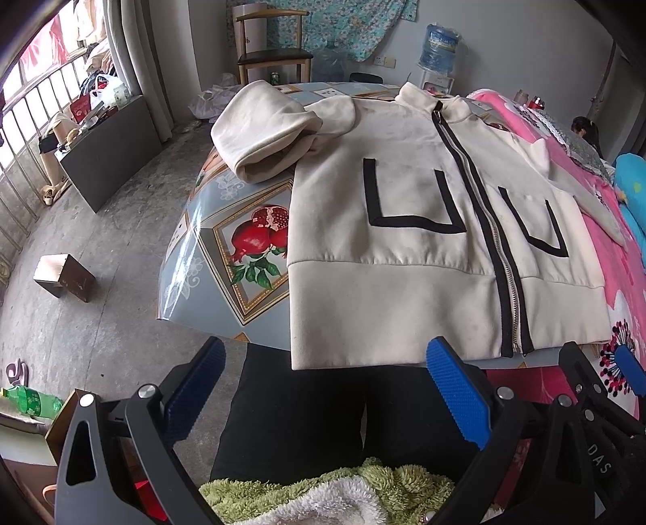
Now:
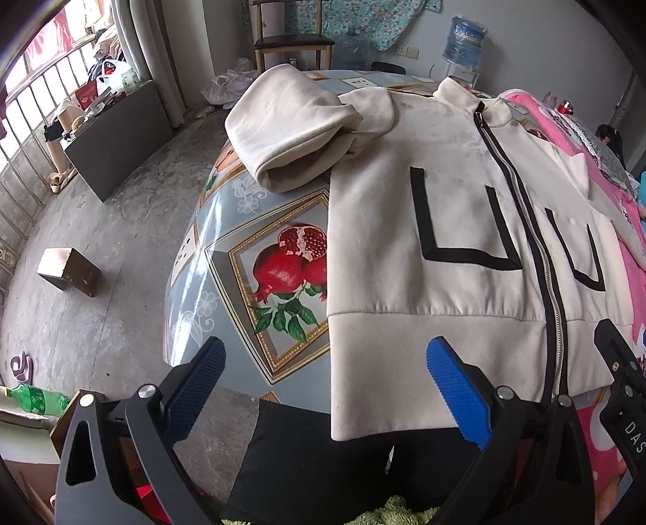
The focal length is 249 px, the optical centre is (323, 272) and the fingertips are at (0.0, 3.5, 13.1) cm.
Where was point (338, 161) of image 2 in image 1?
[301, 157]
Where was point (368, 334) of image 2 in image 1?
[319, 277]
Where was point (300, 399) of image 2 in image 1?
[266, 336]
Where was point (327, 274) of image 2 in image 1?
[288, 237]
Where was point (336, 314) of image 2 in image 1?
[293, 263]
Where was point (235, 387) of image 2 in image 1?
[212, 330]
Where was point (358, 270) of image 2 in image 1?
[311, 231]
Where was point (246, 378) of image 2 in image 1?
[222, 322]
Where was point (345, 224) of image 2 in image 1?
[303, 200]
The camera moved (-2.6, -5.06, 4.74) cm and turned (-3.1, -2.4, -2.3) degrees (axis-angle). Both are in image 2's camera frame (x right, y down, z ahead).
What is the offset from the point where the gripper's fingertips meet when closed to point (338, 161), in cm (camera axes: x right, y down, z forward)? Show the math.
Match in image 1: (301, 157)
Lens distortion: too large to triangulate
Depth by eye ≈ 25.3 cm
Right of the camera ≈ 1.6 cm
Down from the camera ≈ -12.2 cm
From the fingertips = (right, down, depth) − fingertips = (1.6, -12.2, 25.3) − (0.0, 3.5, 13.1) = (1.6, -15.7, 12.2) cm
Is that point where the fingertips would close? no
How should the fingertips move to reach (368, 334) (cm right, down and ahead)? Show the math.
Match in image 1: (319, 277)
Lens distortion: small
Without the rotation = (319, 277) rotated by (3.1, 2.4, 2.3) degrees = (330, 264)
Disparity in y = 264 − 334 = -70 px
Pixels from centre = 264 − 272 = -8 px
Depth = (focal length × move down − pixels from centre × move ahead) ÷ disparity = (249 × (-5.06) − (-8) × 4.74) ÷ (-70) = (-1259.94 − (-37.92)) ÷ (-70) = -1222.02 ÷ (-70) = 17.5 cm
Right of the camera ≈ 3.3 cm
Down from the camera ≈ 4.4 cm
From the fingertips = (right, down, depth) − fingertips = (3.3, 4.4, 17.5) − (0.0, 3.5, 13.1) = (3.3, 0.9, 4.4) cm
Is that point where the fingertips would close? no
